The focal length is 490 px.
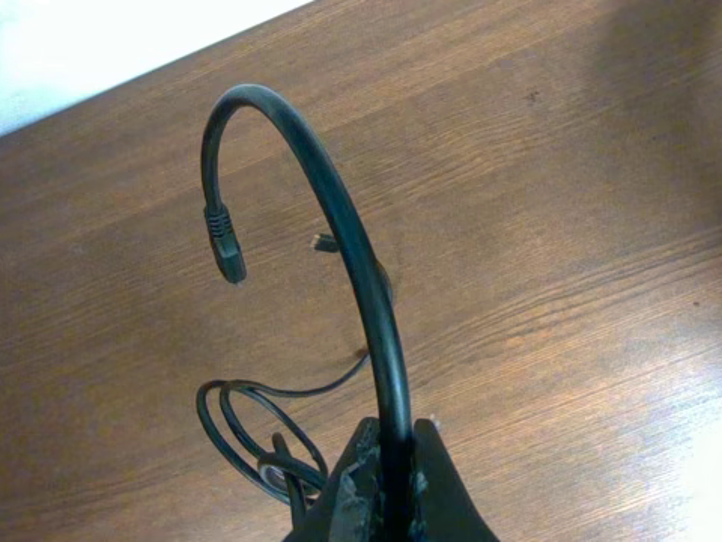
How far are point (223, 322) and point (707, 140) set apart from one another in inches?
20.06

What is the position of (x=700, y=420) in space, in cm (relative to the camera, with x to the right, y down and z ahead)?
(30.6, 13.5, 41.1)

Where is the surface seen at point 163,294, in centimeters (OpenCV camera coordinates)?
(-20.1, 2.4, 52.0)

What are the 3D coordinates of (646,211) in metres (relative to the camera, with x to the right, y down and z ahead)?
(0.273, -0.057, 0.444)

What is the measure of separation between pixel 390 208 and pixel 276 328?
0.541 feet

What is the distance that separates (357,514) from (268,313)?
0.45 m

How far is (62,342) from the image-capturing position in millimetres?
533

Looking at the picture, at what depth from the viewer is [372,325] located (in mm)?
89

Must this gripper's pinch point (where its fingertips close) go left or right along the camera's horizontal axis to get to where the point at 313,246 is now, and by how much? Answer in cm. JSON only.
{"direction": "left", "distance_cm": 5.4}

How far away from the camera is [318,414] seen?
0.47 meters

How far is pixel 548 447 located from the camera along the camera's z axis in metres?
0.43

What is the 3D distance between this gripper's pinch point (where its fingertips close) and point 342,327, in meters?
0.39

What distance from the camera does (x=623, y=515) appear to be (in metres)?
0.41

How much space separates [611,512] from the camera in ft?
1.36

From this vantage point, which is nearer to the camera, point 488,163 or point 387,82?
point 488,163

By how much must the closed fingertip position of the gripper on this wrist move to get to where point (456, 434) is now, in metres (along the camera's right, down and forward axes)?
(0.081, 0.118, 0.353)

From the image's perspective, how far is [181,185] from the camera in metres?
0.54

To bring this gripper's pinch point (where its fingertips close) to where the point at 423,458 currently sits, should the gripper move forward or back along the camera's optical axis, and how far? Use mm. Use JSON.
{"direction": "back", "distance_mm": 21}

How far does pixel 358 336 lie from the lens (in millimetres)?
477

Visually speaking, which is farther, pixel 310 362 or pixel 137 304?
pixel 137 304

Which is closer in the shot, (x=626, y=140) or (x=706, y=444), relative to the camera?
(x=706, y=444)

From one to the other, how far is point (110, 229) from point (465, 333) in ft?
1.27

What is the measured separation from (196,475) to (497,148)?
0.44 metres

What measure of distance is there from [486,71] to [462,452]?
378 millimetres

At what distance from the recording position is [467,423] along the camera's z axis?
44.7cm
